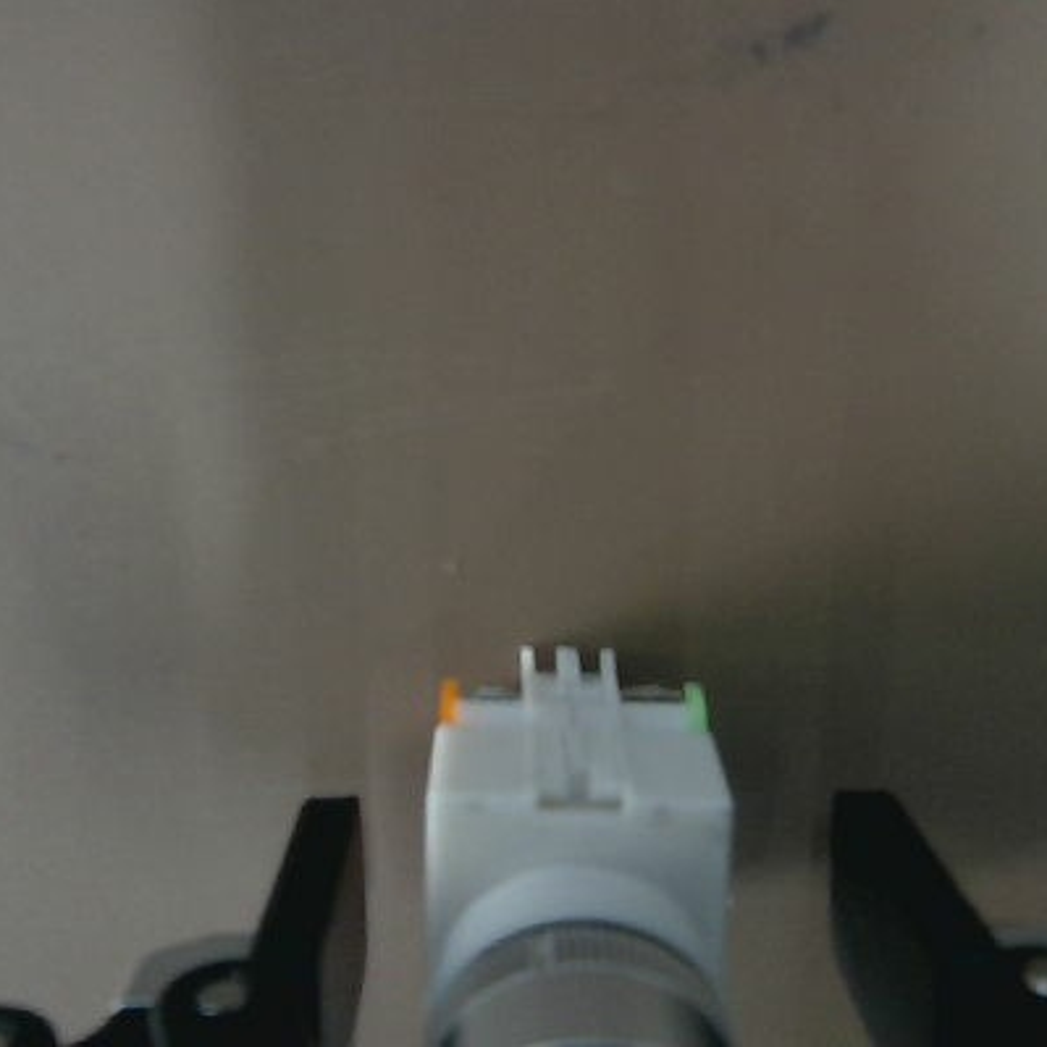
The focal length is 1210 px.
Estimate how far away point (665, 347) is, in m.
0.14
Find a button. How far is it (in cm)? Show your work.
Position in the image: (575, 801)
Edge pixels: (423, 846), (730, 846)
Span in the image = 730 - 423 = 307 px
Actual span ≈ 3.0 cm
Depth = focal length * actual span / span in the image = 1210 * 3.0 / 307 = 11.8 cm
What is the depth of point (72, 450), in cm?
14.4
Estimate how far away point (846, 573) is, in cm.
14.8
